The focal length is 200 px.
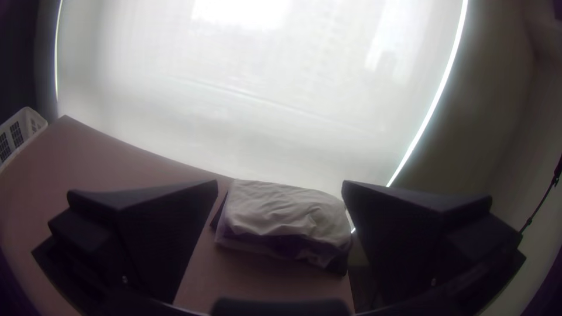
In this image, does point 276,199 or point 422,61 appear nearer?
point 276,199

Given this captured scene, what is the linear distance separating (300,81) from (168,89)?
0.45 m

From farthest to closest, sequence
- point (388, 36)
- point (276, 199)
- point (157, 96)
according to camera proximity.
point (157, 96)
point (388, 36)
point (276, 199)

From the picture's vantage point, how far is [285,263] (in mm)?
393

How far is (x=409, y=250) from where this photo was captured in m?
0.05

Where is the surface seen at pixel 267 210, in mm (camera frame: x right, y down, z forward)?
(-29, 159, 395)

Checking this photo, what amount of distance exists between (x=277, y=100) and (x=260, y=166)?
255mm

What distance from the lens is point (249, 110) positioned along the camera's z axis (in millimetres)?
639

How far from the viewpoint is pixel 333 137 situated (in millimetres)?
679

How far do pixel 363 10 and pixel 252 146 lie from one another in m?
0.58

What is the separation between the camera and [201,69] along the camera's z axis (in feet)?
1.90

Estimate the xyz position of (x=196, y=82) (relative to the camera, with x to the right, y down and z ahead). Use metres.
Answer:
(-0.274, -0.166, 0.597)

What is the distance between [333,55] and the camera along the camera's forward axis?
0.56 m

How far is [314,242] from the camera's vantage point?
374 millimetres

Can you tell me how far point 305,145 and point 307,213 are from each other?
0.32m

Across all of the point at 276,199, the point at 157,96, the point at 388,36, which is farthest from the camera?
the point at 157,96

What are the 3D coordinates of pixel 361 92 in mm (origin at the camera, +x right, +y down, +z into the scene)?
(260, -135, 611)

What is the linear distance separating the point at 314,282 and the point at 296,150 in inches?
17.38

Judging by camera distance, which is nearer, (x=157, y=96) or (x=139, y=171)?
(x=139, y=171)

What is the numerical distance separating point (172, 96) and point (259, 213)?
498mm

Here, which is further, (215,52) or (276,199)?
(215,52)

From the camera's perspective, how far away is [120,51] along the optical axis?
20.80 inches

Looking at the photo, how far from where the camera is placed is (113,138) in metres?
0.54
